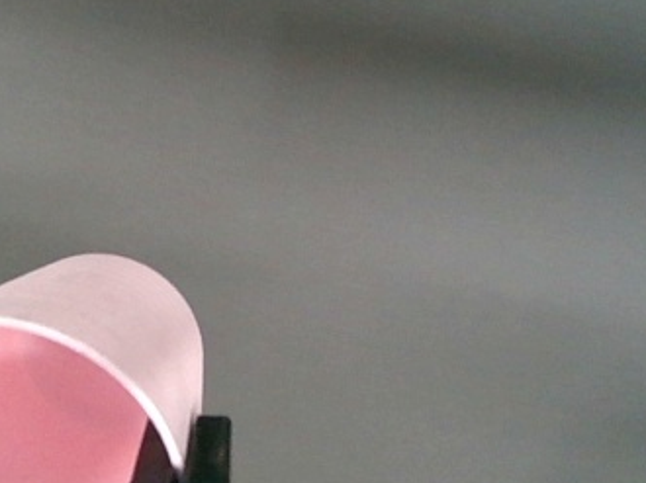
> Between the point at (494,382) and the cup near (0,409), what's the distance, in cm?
around 35.3 centimeters
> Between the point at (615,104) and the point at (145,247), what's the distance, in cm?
around 28.6 centimeters
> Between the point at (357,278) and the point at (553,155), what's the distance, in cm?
around 13.5 centimeters
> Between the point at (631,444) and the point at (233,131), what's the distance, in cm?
around 31.3 centimeters
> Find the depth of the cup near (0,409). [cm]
around 18.9 centimeters
